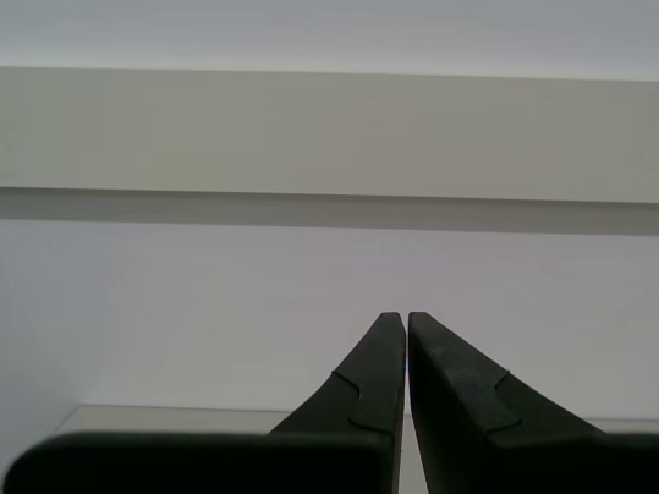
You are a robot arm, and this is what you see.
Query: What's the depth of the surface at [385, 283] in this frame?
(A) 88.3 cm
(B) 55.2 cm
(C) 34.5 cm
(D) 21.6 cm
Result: (B)
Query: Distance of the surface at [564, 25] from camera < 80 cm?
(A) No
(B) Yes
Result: (B)
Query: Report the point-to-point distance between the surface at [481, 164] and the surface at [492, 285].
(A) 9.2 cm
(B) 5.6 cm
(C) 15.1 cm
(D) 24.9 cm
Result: (C)
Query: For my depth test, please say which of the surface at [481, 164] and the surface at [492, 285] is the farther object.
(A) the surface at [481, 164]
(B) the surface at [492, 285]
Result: (B)
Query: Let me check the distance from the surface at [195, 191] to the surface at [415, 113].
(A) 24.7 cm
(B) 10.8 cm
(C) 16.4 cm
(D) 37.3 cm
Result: (A)
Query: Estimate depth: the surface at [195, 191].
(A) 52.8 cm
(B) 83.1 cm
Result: (A)
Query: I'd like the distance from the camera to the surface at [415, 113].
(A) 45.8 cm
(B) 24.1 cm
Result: (A)
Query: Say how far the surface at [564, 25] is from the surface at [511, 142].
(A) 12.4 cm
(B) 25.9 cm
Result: (A)
